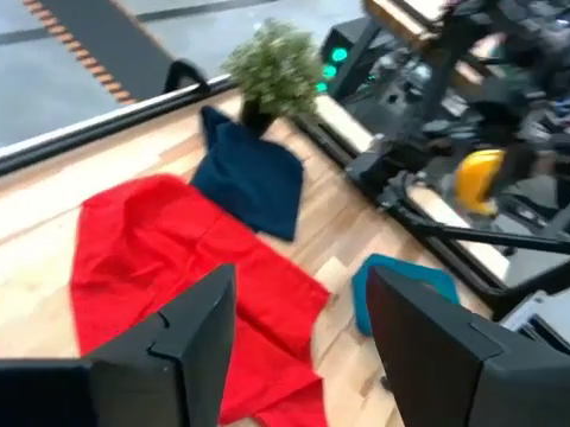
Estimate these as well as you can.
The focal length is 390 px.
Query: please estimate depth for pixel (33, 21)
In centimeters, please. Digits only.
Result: 187.8
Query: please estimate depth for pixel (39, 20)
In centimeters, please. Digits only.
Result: 190.2
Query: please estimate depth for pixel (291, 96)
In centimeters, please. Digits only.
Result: 66.2
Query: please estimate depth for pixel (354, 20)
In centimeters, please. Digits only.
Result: 230.4
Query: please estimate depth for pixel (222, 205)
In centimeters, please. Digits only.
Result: 65.4
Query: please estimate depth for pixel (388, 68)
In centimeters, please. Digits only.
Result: 267.8
